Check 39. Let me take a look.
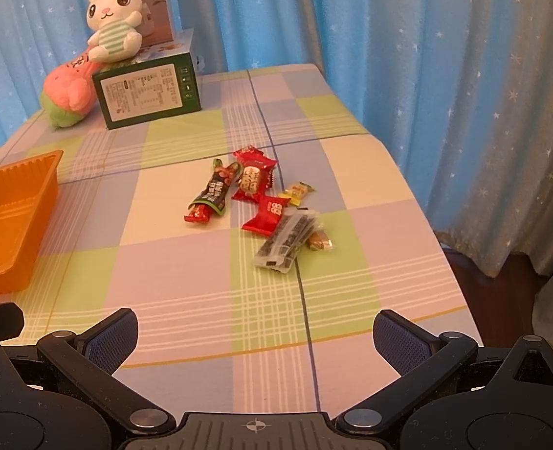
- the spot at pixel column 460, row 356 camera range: 76 millimetres
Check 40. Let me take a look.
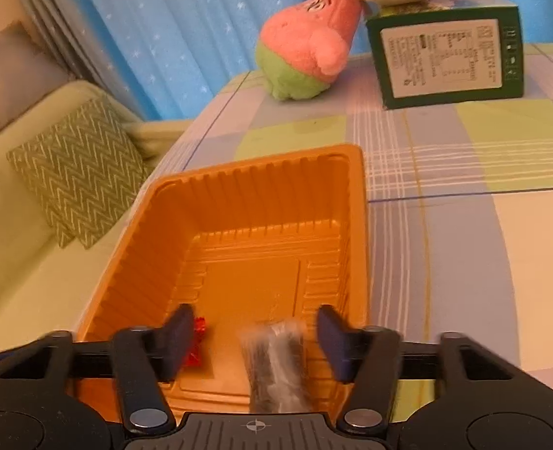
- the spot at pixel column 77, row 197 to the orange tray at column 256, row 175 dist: 922 millimetres
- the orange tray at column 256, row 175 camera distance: 342 millimetres
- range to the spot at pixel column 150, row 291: 319 millimetres
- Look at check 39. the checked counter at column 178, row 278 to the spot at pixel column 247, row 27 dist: 808 millimetres
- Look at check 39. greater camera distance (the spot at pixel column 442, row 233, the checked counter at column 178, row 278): the spot at pixel column 442, row 233
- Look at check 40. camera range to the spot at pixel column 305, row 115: 515 millimetres
